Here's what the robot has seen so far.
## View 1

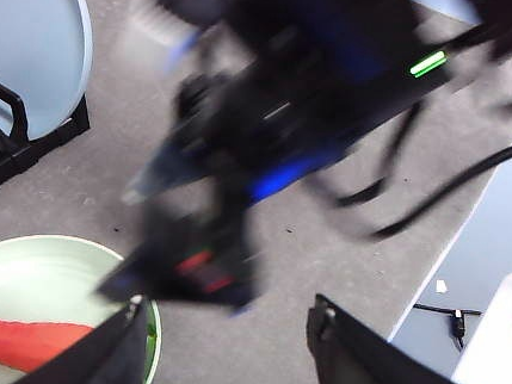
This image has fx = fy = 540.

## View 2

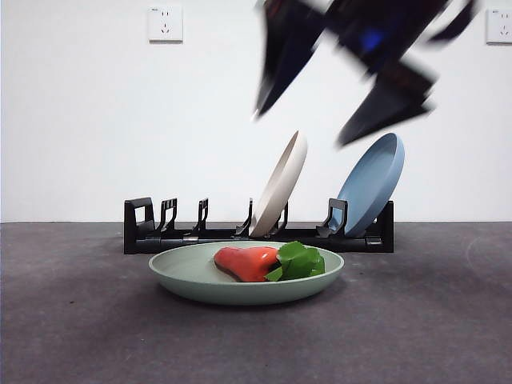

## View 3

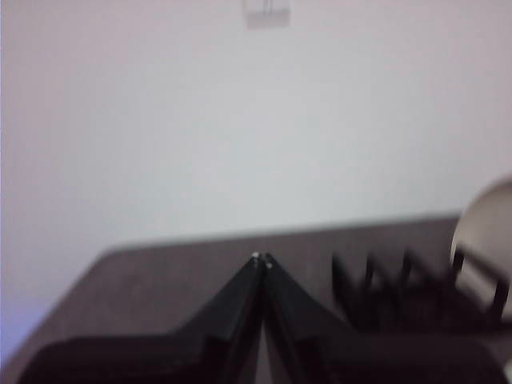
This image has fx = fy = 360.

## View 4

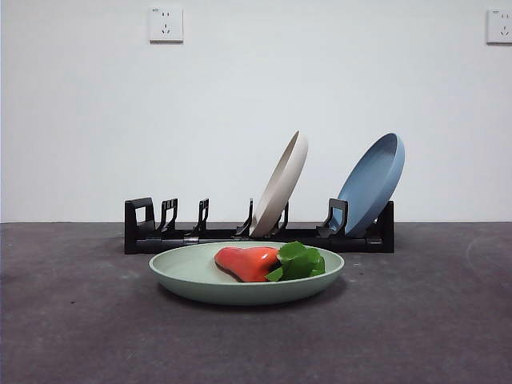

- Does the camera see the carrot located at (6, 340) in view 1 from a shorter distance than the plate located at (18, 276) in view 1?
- yes
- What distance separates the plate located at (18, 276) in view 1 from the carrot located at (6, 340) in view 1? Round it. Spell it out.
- seven centimetres
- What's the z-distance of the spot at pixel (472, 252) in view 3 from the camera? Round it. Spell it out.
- fifty-four centimetres
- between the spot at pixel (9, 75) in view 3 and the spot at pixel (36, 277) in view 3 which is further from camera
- the spot at pixel (36, 277) in view 3
